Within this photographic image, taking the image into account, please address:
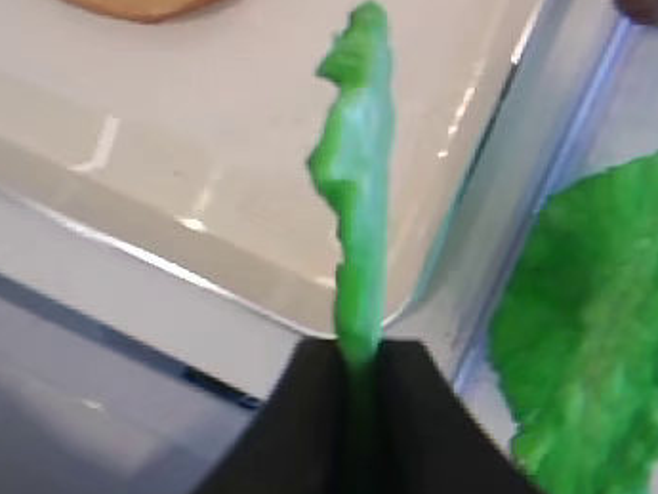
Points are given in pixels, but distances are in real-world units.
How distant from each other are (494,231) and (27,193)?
0.510 feet

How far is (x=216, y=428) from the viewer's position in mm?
352

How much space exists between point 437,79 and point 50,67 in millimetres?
132

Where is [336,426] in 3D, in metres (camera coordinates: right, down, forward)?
(0.001, 0.019, 0.100)

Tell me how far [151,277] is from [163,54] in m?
0.08

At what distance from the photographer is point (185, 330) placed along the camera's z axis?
33.1 centimetres

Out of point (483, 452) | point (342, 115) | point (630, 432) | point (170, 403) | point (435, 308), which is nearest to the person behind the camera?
point (483, 452)

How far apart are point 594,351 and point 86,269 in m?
0.18

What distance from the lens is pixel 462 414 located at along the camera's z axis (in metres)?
0.10

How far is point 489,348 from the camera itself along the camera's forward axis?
0.980 ft

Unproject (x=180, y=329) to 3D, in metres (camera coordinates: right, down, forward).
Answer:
(-0.052, 0.029, 0.332)

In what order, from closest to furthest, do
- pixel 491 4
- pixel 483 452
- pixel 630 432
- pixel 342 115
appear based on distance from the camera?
pixel 483 452
pixel 342 115
pixel 630 432
pixel 491 4

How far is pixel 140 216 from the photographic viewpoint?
0.32 m

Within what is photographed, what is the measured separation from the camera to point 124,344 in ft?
1.15

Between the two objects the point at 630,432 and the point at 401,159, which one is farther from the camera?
the point at 401,159

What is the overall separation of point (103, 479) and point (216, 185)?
12.8 centimetres

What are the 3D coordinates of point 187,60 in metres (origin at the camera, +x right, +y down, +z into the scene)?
(-0.047, -0.063, 0.311)

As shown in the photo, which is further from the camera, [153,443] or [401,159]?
[153,443]

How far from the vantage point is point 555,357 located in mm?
258

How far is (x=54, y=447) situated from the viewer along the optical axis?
1.198ft

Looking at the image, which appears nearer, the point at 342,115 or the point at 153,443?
the point at 342,115

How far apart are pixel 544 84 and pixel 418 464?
8.91 inches

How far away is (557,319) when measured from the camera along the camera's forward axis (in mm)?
270
